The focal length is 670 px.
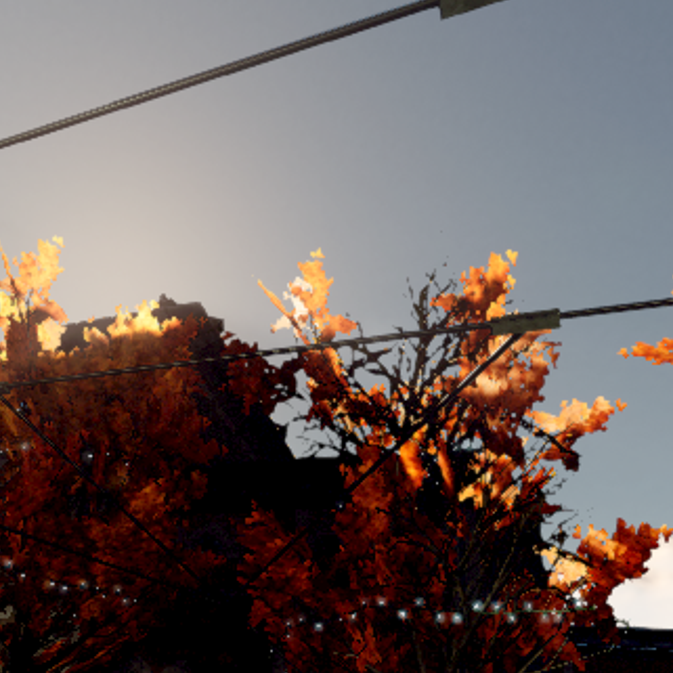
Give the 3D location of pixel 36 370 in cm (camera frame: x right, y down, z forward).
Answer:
(-433, 50, 910)

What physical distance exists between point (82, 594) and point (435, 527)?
4.57 m

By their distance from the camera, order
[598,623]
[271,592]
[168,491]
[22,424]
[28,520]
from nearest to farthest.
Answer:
1. [271,592]
2. [598,623]
3. [28,520]
4. [22,424]
5. [168,491]

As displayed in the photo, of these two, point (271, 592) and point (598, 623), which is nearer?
point (271, 592)

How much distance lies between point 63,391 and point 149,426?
54.2 inches

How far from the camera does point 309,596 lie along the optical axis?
6486 mm

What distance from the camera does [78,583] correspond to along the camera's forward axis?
7.94 m

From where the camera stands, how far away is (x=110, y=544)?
793 cm

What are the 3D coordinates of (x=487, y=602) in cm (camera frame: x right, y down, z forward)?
(150, 276, 690)

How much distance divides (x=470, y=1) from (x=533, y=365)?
5631mm

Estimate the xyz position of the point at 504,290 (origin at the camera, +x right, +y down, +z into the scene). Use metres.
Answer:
(1.99, -0.49, 8.90)

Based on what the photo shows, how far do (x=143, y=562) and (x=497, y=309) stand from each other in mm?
5701

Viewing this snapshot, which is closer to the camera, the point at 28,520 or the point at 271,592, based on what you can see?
the point at 271,592

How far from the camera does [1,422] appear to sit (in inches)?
373

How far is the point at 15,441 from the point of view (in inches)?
347

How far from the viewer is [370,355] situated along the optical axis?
26.8ft

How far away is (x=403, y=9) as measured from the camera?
2.00 metres

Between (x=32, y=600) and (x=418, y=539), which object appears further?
(x=32, y=600)

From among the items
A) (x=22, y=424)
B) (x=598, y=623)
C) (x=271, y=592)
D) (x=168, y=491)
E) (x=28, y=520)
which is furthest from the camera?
(x=168, y=491)

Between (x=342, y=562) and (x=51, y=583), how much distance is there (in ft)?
12.8

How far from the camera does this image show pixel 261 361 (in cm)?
960

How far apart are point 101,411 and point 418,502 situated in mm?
4412

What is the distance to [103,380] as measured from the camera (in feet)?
29.6
